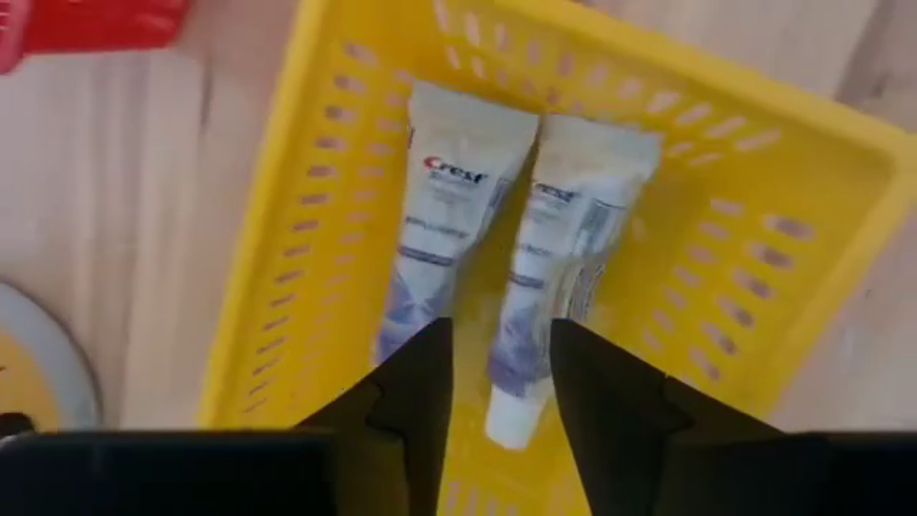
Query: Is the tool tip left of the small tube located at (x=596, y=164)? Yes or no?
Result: yes
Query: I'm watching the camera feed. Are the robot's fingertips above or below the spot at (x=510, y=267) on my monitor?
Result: In the 2D image, the robot's fingertips are below the spot at (x=510, y=267).
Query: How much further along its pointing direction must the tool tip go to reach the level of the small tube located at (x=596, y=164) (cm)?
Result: Approx. 1.6 cm.
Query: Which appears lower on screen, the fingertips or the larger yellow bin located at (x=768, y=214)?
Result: In the picture, the fingertips appear lower than the larger yellow bin located at (x=768, y=214).
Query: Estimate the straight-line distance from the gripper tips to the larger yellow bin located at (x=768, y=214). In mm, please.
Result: Distance is 64 mm.
